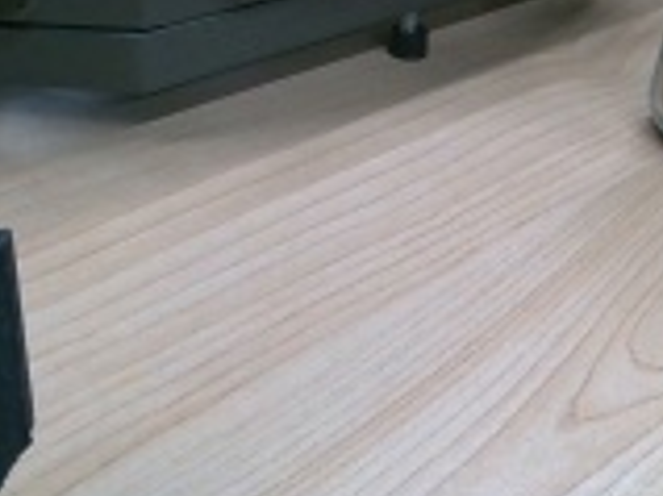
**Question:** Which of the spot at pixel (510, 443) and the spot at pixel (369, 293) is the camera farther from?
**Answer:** the spot at pixel (369, 293)

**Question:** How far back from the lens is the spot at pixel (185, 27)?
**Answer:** 260 mm

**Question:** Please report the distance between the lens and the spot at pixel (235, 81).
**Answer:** 317 mm

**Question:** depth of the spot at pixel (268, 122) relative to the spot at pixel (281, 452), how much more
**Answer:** 113 mm

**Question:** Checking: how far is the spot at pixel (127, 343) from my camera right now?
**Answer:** 206 mm

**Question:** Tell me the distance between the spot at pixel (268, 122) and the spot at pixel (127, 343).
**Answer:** 113 mm

